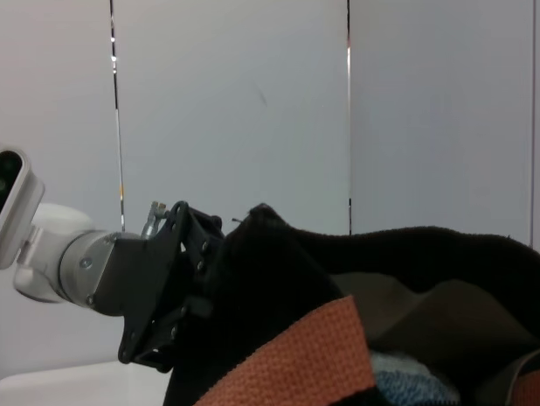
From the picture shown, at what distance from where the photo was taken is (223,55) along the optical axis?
858 mm

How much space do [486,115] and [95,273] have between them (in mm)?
561

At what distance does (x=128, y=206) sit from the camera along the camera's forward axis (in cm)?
84.5

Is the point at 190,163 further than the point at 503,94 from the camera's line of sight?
Yes

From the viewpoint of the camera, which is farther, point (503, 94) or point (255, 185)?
point (255, 185)

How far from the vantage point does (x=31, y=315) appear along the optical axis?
821 mm

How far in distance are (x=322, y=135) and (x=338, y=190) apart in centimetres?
10.4

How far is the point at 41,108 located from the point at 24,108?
2.2 cm

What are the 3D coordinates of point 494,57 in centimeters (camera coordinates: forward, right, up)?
(68.8, 28.9, 18.8)

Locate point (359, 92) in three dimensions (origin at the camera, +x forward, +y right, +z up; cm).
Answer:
(92.1, 15.6, 19.2)

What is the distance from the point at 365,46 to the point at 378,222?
11.74 inches

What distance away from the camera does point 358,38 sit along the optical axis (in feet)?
2.976

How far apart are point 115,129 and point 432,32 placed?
49.5cm

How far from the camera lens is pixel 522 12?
0.649 metres

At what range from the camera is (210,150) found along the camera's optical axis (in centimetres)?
87.3

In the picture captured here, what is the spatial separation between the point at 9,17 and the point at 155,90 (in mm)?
221

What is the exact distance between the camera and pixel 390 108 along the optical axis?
86.3 cm

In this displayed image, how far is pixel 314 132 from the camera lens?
0.925 meters

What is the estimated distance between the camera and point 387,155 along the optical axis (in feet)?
2.882

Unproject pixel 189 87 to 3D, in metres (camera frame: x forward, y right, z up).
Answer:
(0.848, -0.129, 0.185)
